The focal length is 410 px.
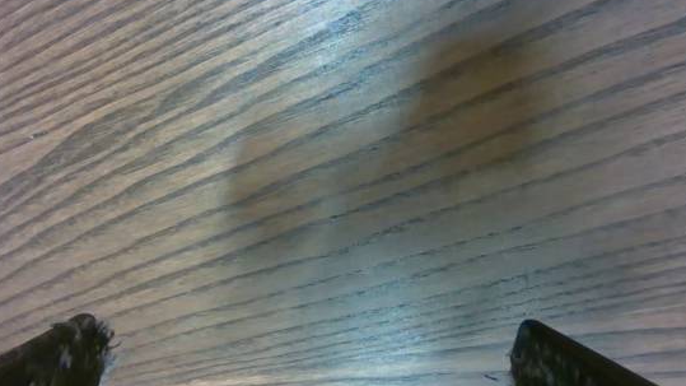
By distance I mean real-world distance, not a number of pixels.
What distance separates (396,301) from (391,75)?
7.9cm

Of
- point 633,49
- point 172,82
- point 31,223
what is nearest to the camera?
point 633,49

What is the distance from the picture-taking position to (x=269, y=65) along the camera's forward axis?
0.13m

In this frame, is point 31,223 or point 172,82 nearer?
point 172,82

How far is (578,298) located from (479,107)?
0.237ft

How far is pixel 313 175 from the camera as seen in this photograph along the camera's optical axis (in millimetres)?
140

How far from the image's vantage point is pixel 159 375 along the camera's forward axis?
184mm

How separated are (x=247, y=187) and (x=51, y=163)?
83 mm

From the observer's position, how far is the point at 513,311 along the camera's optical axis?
0.480 feet

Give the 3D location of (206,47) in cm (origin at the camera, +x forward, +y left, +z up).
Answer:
(13.1, 4.5, 4.7)

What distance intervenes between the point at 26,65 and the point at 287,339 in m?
0.14

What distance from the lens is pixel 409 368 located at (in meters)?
0.16

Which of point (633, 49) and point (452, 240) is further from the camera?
point (452, 240)

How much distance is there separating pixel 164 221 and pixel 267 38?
8.0 cm

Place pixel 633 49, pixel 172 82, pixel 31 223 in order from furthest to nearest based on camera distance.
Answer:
pixel 31 223, pixel 172 82, pixel 633 49

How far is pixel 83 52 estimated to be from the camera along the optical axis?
0.14 m

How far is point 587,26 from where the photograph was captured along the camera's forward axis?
115 millimetres

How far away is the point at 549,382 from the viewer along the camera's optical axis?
8.4cm

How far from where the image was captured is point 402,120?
0.13 m

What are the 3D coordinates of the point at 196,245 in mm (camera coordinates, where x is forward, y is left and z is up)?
(157, 57, -20)

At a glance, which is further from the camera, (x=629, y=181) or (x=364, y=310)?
(x=364, y=310)

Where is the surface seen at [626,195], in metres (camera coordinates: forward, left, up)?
(0.128, -0.084, -0.001)
